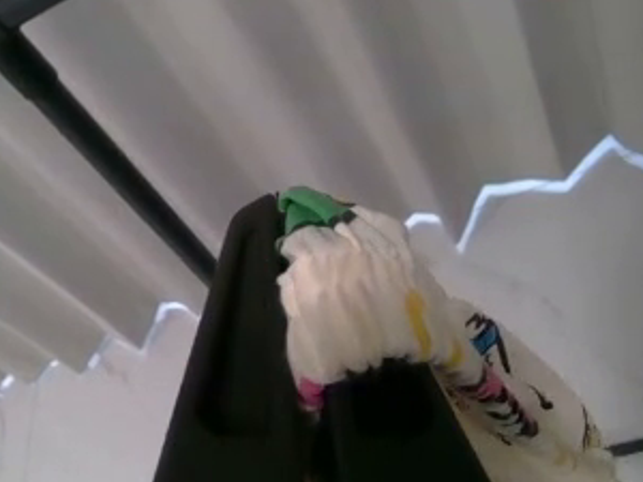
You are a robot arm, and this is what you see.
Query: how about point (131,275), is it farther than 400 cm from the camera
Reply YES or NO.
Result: NO.
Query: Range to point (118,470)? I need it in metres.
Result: Around 1.476 m.
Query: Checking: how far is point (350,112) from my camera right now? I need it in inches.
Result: Around 50.4 in.
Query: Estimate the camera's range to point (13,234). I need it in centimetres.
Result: Around 131.4 cm.
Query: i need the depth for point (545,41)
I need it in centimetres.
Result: Around 118.2 cm.
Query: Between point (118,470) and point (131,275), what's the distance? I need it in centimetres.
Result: Around 43.0 cm.
